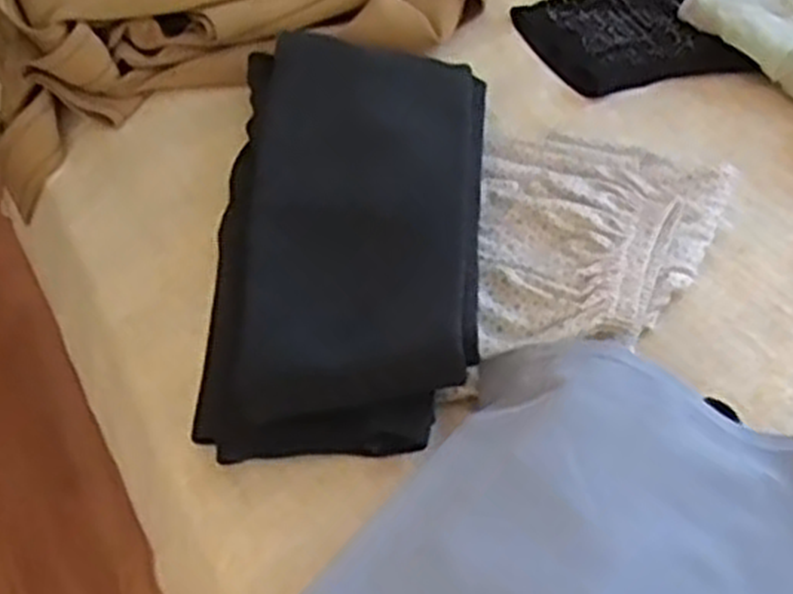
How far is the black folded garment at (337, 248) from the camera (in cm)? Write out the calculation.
Edges: (380, 48), (323, 456)
Actual size ≈ 26.8 cm
Apparent size = √((380 − 323)² + (456 − 48)²) = 412 px
Focal length ≈ 970 px
Depth = focal length × actual size ÷ apparent size = 970 × 26.8 ÷ 412 = 63.1 cm
